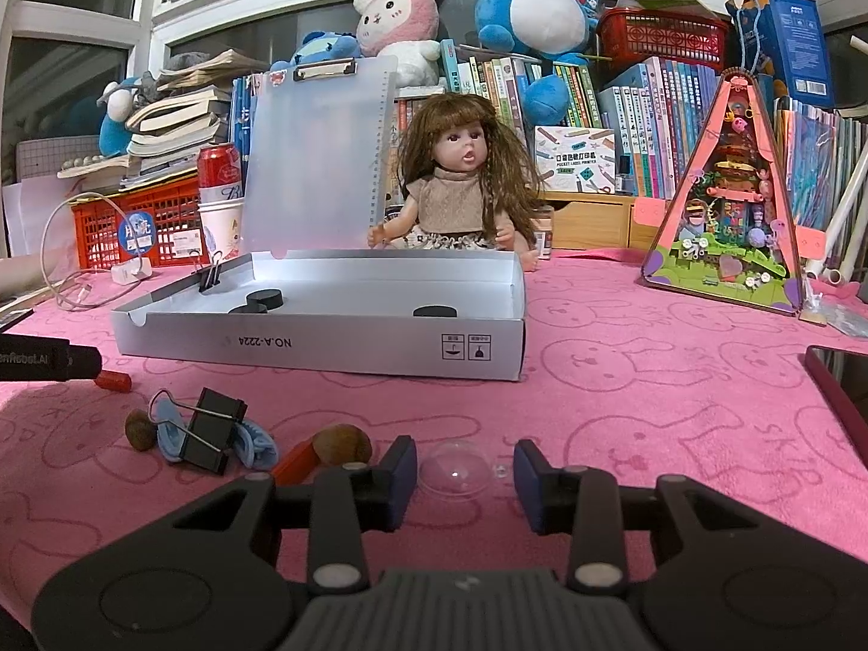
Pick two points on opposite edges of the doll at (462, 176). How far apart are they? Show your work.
Actual size ~ 18.2 cm
Opposite edges: (400, 167), (539, 189)
Size in the image = sqrt((539 - 400)**2 + (189 - 167)**2) = 141 px
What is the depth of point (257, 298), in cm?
36.1
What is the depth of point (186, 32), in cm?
69.6
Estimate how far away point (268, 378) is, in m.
0.24
